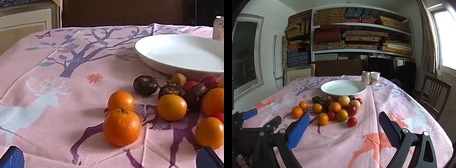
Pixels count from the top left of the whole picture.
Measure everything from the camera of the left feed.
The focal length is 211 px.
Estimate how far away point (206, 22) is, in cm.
118.0
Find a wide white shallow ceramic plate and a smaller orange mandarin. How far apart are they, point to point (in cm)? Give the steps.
Wide white shallow ceramic plate: pixel (189, 55), depth ≈ 48.9 cm
Smaller orange mandarin: pixel (120, 101), depth ≈ 28.3 cm
Gap in the image plane ≈ 21.0 cm
Depth gap = 48.9 − 28.3 = 20.6 cm
Distance = √(gap in the image plane² + depth gap²) = √(21.0² + 20.6²) = 29.4 cm
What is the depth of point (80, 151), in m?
0.238
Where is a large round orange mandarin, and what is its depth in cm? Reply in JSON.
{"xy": [122, 127], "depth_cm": 23.1}
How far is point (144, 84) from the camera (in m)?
0.332
